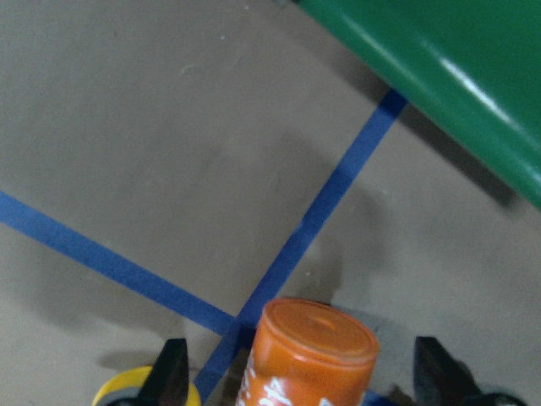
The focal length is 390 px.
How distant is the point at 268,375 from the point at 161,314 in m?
0.055

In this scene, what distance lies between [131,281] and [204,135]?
6.6 cm

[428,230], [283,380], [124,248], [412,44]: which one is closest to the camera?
[412,44]

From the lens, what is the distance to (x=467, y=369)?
20.6 cm

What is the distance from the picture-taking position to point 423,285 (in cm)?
18.9

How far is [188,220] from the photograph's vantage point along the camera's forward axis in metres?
0.159

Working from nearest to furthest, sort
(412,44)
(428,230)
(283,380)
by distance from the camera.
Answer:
(412,44) → (283,380) → (428,230)

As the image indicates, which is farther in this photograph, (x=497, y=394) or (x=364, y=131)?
(x=364, y=131)

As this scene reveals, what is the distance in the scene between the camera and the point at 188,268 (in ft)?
0.536

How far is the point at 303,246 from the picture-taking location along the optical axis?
0.564ft

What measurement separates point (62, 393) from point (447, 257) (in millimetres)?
180

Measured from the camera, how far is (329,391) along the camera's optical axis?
0.133 meters

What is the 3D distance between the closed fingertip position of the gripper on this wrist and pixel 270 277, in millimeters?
31

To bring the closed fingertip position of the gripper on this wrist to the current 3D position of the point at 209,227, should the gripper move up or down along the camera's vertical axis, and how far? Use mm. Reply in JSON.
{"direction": "up", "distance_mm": 48}

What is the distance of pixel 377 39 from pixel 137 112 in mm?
94

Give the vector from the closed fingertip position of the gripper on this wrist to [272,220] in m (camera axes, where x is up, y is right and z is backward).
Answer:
(0.051, -0.012, -0.006)

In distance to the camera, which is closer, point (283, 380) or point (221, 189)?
point (283, 380)

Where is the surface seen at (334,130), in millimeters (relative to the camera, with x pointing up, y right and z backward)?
(30, 25, -161)

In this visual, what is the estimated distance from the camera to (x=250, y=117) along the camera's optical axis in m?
0.155

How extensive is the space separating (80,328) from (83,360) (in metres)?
0.014

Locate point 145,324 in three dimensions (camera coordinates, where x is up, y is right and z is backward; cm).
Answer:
(-5.1, -5.4, -16.4)

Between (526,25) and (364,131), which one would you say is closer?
(526,25)

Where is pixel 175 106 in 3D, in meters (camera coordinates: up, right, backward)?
(0.037, -0.038, -0.149)

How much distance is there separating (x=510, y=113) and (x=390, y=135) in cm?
6.5

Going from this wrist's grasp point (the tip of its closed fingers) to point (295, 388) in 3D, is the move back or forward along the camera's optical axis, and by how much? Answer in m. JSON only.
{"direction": "back", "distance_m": 0.027}

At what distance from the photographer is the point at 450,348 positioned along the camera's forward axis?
201 millimetres

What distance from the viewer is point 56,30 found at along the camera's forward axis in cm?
13.6
